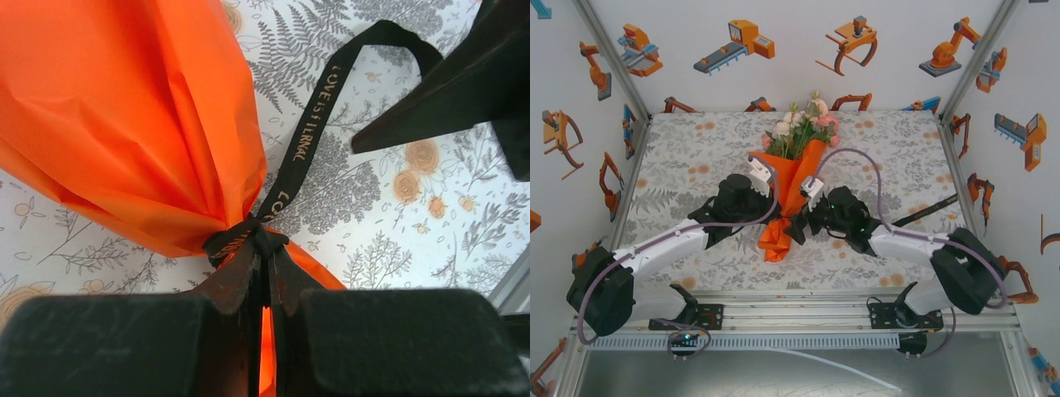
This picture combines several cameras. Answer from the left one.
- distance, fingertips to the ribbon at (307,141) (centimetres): 15.2
